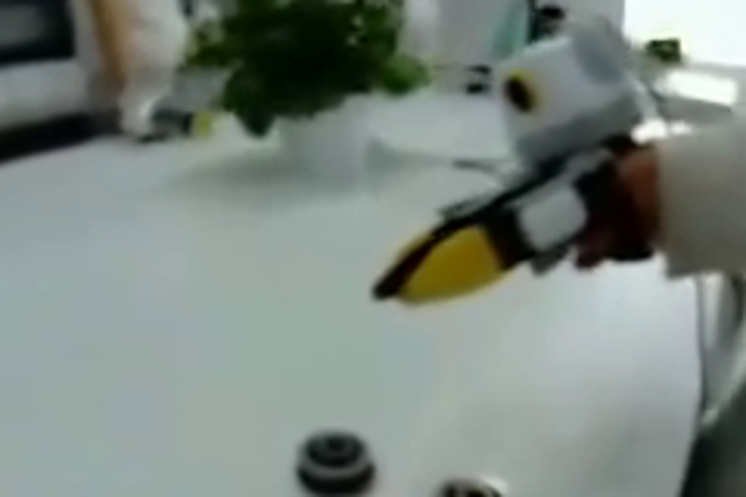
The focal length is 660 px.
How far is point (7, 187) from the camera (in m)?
0.966
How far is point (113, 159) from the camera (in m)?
1.138
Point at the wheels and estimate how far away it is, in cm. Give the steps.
Location: (334, 464)
Edges: (296, 462), (374, 462)
Size in the image = 374 − 296 = 78 px
Real size ≈ 4.2 cm
Distance = focal length × real size ÷ size in the image = 660 × 4.2 ÷ 78 = 35.5 cm
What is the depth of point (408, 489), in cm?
35.3
